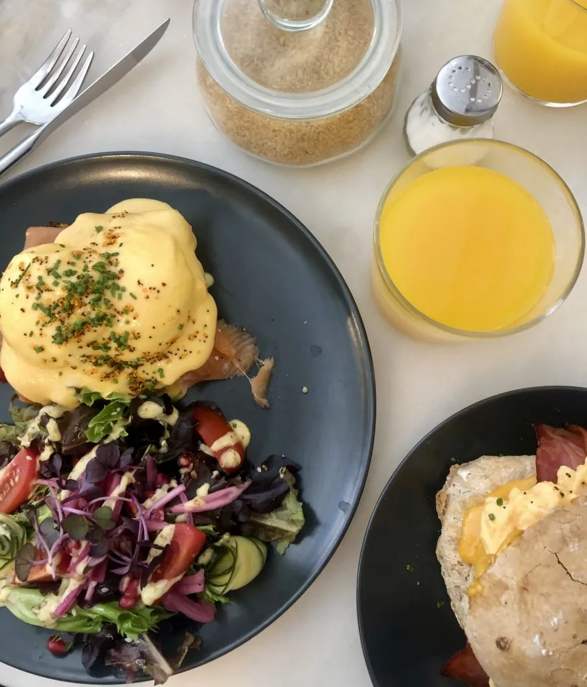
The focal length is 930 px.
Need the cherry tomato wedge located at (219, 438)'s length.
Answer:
1.4 inches.
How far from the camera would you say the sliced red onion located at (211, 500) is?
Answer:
17.2 inches.
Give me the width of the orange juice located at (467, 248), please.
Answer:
2.9 inches.
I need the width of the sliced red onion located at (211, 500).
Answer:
0.3 inches.
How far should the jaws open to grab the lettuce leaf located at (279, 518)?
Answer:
1.3 inches.
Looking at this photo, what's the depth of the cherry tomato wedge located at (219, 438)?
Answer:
17.5 inches.
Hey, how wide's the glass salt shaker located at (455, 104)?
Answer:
1.4 inches.
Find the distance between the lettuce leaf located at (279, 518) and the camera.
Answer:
17.3 inches.
